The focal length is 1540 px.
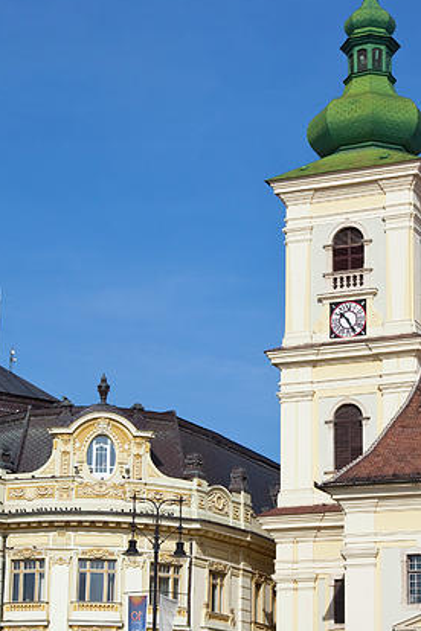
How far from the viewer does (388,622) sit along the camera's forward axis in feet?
158

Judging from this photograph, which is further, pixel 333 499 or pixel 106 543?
pixel 106 543

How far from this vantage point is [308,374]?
186 feet

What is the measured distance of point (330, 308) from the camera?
56972mm

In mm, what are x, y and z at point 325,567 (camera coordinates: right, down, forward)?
(4103, 8975, 54267)

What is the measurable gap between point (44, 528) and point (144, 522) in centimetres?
396

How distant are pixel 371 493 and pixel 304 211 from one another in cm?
1359

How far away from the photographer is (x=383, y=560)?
48.7m

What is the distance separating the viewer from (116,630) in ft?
196

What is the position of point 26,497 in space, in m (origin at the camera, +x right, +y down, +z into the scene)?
(-7.38, 7.31, 61.34)

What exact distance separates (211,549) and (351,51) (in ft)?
68.9

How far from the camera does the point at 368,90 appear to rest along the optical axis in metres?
60.6

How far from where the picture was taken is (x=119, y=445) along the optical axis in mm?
62216

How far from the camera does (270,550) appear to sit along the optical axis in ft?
222

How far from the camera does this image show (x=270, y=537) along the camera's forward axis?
6084 cm

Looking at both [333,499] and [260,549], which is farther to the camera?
[260,549]

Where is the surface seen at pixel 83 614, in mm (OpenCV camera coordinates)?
(-5024, 11806, 59926)

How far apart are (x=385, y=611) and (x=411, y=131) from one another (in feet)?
65.7

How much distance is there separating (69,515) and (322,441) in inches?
440

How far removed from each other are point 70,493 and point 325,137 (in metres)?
17.2
